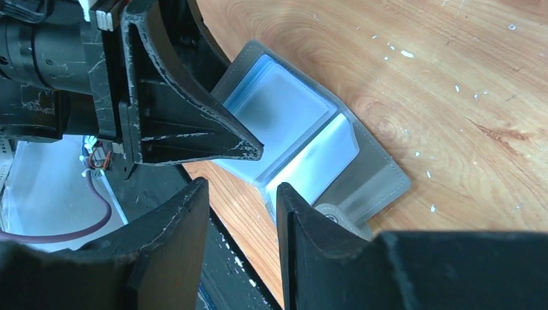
Depth to the surface at (370, 211), please.
1. 22 cm
2. 47 cm
1.
I'd like the distance from the camera to the surface at (444, 119).
1. 12 cm
2. 35 cm
3. 60 cm
4. 20 cm
4.
Tell me the distance between the camera and the surface at (441, 125).
1. 38 cm
2. 20 cm
2.
What's the camera depth reading for the surface at (299, 108)?
1. 55 cm
2. 23 cm
3. 35 cm
4. 86 cm
2.
